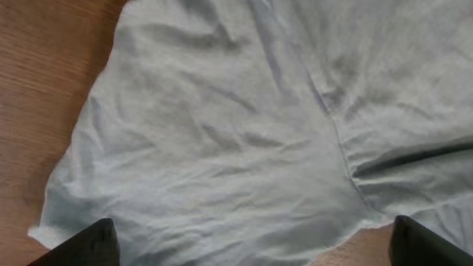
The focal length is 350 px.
how far left-right is the fabric @ (x=344, y=86) relative to the hand
In mm, please. Format: JSON Use signs: + is left.
=> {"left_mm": -48}
Determine the vertical component, in the gripper camera image, of the fabric @ (x=344, y=86)'s offset from the gripper's pointing line. In mm, please. Format: JSON Positive means up.
=> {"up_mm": 3}
How far is it, along the gripper's heading, from the fingertips to the fabric @ (x=344, y=86) in mm? Format: JSON
=> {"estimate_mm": 104}
